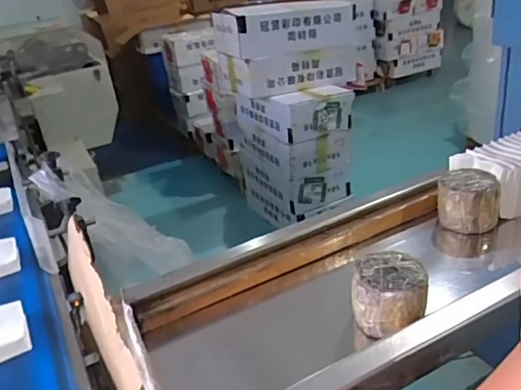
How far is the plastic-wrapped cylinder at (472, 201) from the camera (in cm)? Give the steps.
Endpoints: (468, 168), (468, 234)
Actual span ≈ 10.8 cm
Span in pixels = 234 − 168 = 66 px
Focal length ≈ 490 px
Depth = focal length × actual span / span in pixels = 490 × 10.8 / 66 = 80.2 cm
